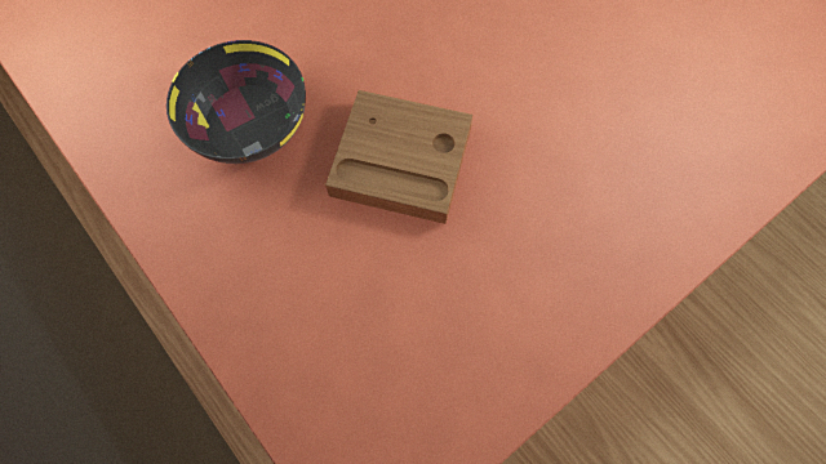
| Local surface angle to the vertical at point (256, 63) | 30° |
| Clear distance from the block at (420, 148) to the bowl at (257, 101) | 56 millimeters |
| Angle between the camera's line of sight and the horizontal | 69° |
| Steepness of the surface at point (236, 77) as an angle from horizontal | 50° |
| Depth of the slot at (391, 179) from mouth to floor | 9 millimeters |
